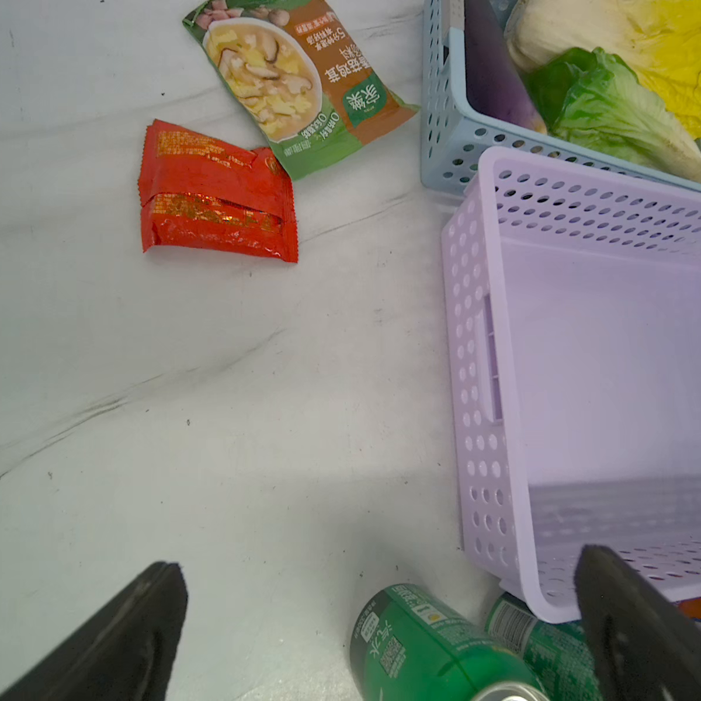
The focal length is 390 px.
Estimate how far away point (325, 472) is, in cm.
25.6
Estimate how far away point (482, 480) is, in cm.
24.1
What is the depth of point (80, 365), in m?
0.227
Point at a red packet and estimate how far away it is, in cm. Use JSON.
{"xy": [215, 191], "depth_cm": 25.0}
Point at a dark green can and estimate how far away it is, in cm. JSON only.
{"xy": [422, 655], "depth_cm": 17.5}
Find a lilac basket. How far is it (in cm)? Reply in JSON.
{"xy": [667, 422], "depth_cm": 35.2}
